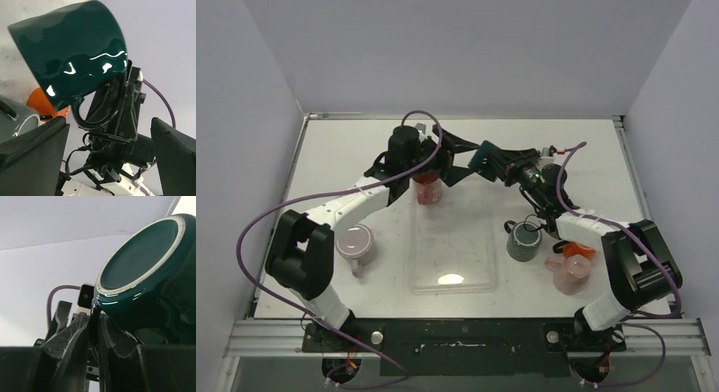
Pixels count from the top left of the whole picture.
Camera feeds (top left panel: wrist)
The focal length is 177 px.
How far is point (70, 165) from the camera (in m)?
0.860
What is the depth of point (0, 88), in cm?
34.5
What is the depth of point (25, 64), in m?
0.397
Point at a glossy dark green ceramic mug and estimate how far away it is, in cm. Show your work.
Position in the image: (68, 53)
Edge pixels: (39, 83), (124, 39)
Span in pixels = √((124 − 39)² + (83 − 39)²) = 96 px
Physical span ≈ 7.2 cm
Depth = focal length × physical span / span in pixels = 177 × 7.2 / 96 = 13.3 cm
